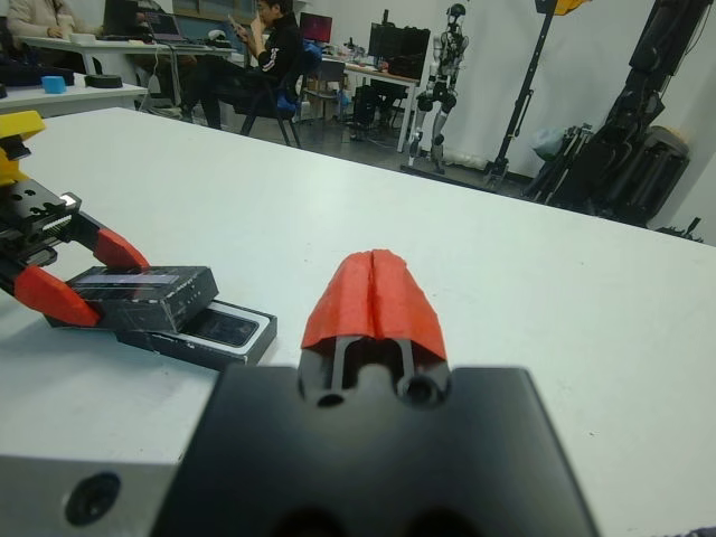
Query: camera distance: the surface at (424,149) less than the surface at (463,48)?
Result: no
Query: Estimate how far from the lens the surface at (307,52) is. Report lengths in m. Number only.
Result: 2.31
Query: Which is closest to the camera between the surface at (693,341) and the surface at (489,35)?
Result: surface at (693,341)
